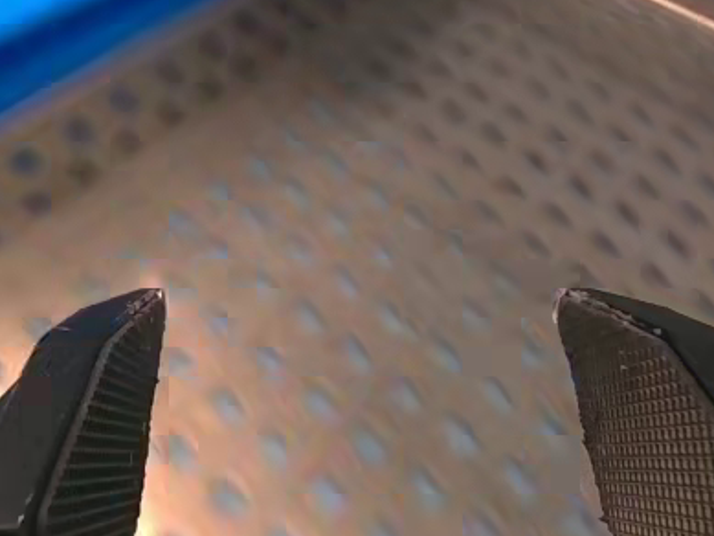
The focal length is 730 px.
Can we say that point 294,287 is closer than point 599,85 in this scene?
Yes

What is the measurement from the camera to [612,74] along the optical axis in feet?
0.948

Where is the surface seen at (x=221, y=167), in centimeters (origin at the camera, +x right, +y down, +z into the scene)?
(-4.3, -3.2, 22.9)

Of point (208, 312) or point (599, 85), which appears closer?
point (208, 312)

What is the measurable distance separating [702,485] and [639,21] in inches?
11.14

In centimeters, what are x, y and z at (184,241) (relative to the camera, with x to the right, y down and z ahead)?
(-5.1, -0.8, 21.2)

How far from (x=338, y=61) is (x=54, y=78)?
0.102 metres

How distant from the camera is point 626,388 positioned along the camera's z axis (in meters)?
0.089

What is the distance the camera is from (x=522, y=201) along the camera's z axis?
0.243 metres

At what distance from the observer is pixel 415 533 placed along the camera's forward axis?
0.580 ft

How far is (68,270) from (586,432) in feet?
0.491

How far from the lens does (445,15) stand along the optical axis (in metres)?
0.292

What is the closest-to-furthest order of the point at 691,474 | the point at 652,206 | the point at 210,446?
1. the point at 691,474
2. the point at 210,446
3. the point at 652,206

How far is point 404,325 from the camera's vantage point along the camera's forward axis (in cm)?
20.9

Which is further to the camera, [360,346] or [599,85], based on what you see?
[599,85]

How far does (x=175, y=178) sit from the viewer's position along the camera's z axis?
0.222 metres

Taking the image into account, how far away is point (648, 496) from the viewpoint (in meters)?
0.084

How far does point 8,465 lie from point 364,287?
15.6cm

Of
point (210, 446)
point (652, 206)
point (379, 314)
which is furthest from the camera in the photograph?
point (652, 206)

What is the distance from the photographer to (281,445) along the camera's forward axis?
18.2 cm

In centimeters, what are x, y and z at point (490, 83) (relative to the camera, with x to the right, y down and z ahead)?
(5.0, -7.0, 27.5)

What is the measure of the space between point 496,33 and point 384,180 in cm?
9.7

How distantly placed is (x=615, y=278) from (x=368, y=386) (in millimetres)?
88
